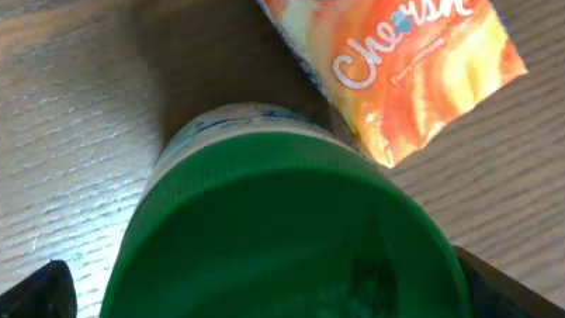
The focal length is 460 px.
**Question:** Would a gripper entering from the right border of the photo reach the orange tissue pack sooner than one entering from the left border?
[a] yes [b] no
**Answer:** [a]

**Question:** If a ripple spread out evenly in all directions from the camera, which object would it pass first, the jar or the orange tissue pack?
[a] the orange tissue pack [b] the jar
**Answer:** [b]

**Question:** If an editor dragged the two together until they overlapped, respecting occlusion by depth, which of the orange tissue pack or the jar would get covered?
[a] the orange tissue pack [b] the jar
**Answer:** [a]

**Question:** The orange tissue pack sits toward which compass direction, east or west, if this photo was taken with the camera level and looking south?
[a] west [b] east
**Answer:** [a]

